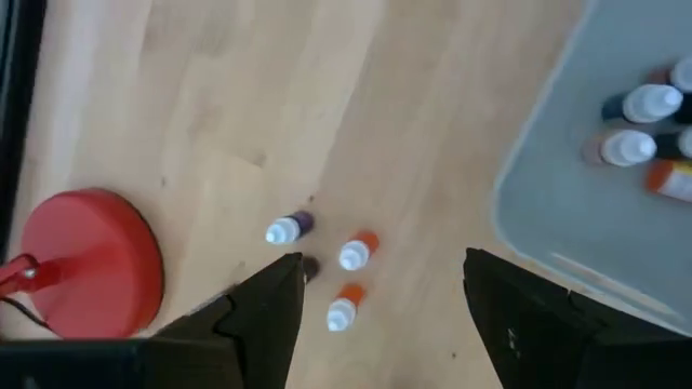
Prompt: Between the spot at (290, 349) and the spot at (128, 141), how far is it (centimetres)? Digits only.
Response: 29.6

Prompt: How far do you reckon the spot at (661, 53) is from the spot at (456, 35) (centimetres)? Digits only.
Response: 11.1

Prompt: The spot at (456, 35) or the spot at (77, 281), farther from camera?
Response: spot at (77, 281)

Prompt: distance from camera to the spot at (128, 141) (centimetres)? Digits only.
Response: 30.6

Prompt: how far away is the spot at (307, 352) from the spot at (77, 281)
Answer in centimetres. Digits only.
Response: 21.6

Prompt: Judge whether the spot at (661, 53) lies more than 13 centimeters away from the camera. (yes/no)
Response: yes

